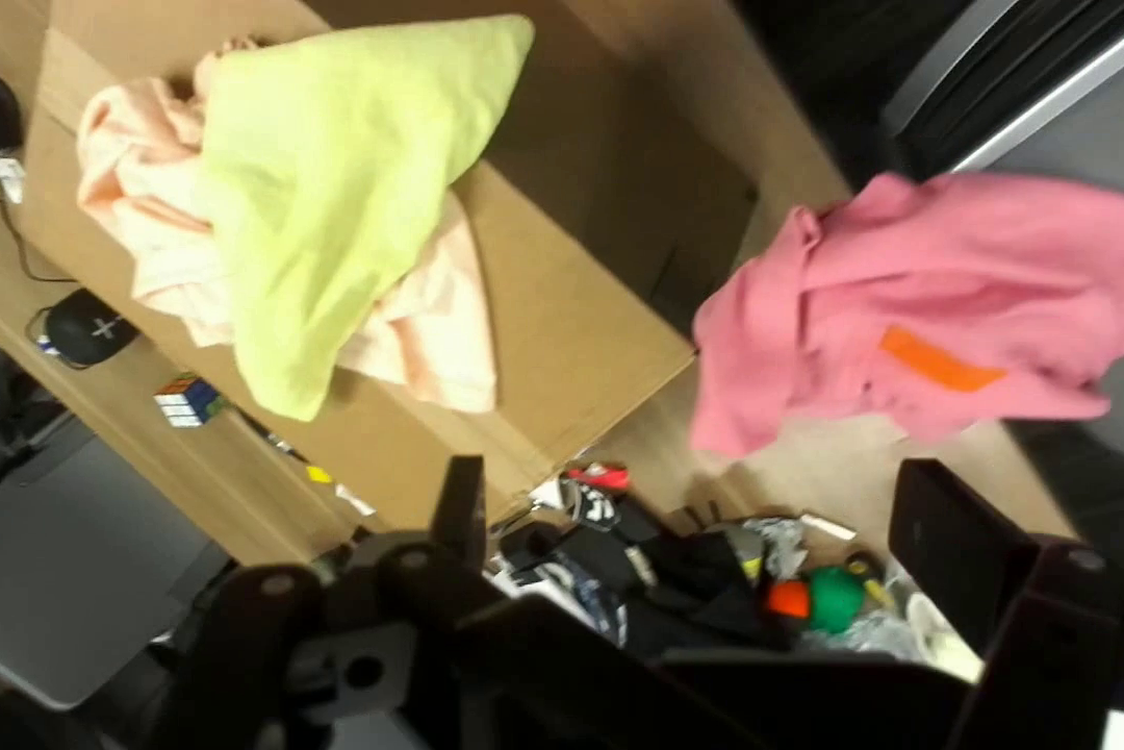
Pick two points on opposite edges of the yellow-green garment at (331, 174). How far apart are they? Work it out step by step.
Actual span ≈ 14.5 cm
Opposite edges: (208, 99), (430, 234)
Apparent span = √((430 − 208)² + (234 − 99)²) = 260 px
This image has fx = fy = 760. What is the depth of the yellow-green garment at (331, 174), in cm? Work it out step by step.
Distance = focal length × actual span / apparent span = 760 × 14.5 / 260 = 42.4 cm
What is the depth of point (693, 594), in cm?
89.9
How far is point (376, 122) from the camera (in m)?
0.425
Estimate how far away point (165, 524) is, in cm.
173.1
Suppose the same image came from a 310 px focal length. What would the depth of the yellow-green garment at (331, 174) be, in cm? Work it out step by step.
Distance = focal length × actual span / apparent span = 310 × 14.5 / 260 = 17.3 cm
